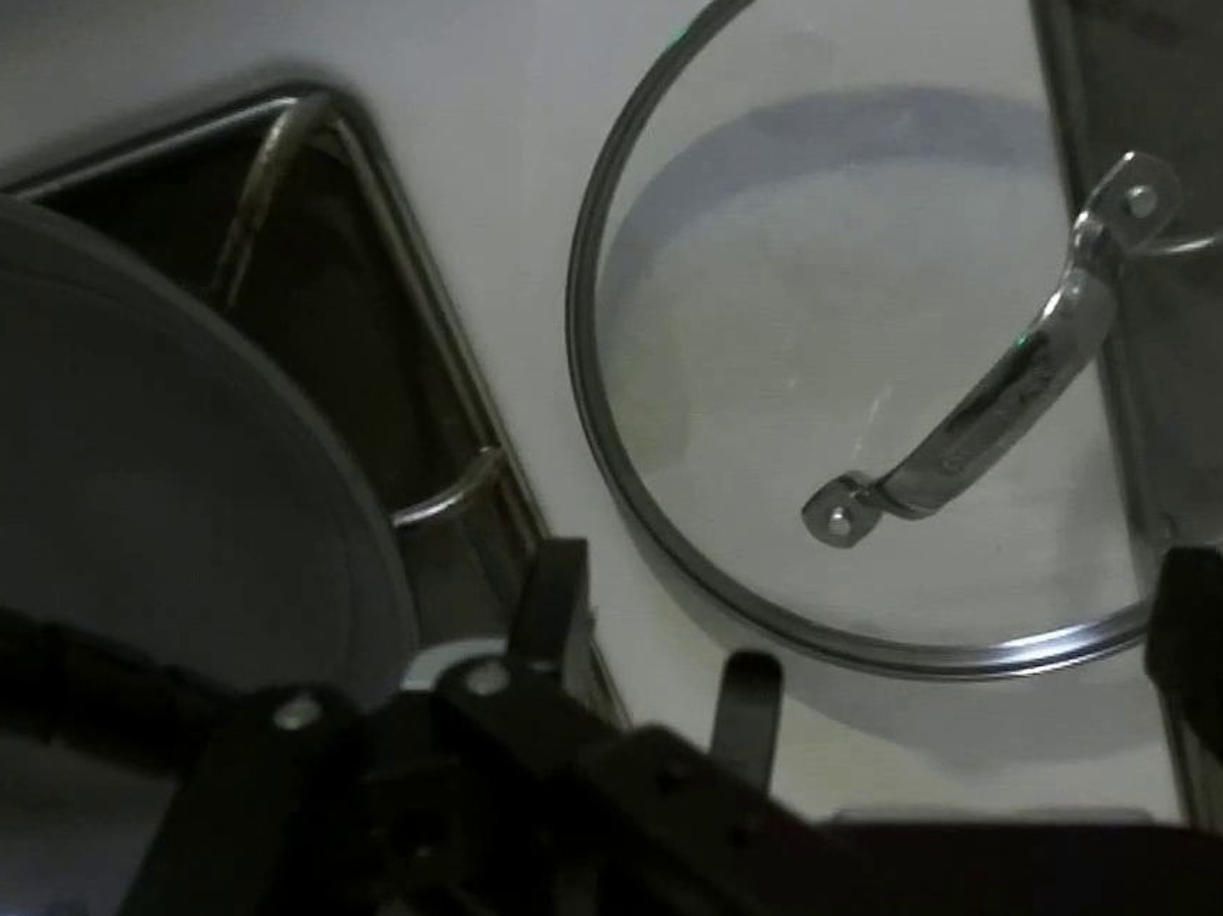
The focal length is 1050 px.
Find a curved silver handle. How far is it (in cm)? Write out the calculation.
Pixel: (1133, 200)
Endpoints: (843, 547), (1178, 180)
Apparent size = sqrt((1178 - 843)^2 + (547 - 180)^2) = 497 px
Actual size: about 14.0 cm
Depth = focal length * actual size / apparent size = 1050 * 14.0 / 497 = 29.6 cm
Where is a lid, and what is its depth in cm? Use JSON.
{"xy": [829, 169], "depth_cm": 28.4}
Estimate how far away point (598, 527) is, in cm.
31.9
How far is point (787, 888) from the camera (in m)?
0.078
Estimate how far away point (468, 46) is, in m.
0.265
